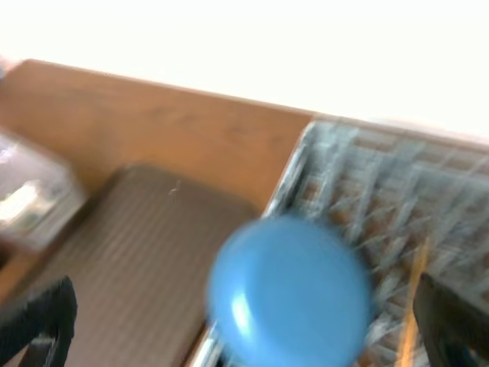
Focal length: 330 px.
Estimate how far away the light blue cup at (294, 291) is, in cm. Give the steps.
Real size: about 18.4 cm
Edges: (208, 291), (370, 291)
Size in the image = 370 - 208 = 162 px
Depth = focal length * real size / size in the image = 330 * 18.4 / 162 = 37.5 cm
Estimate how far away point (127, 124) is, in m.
0.73
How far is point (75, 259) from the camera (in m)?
0.54
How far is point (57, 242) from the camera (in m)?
0.56
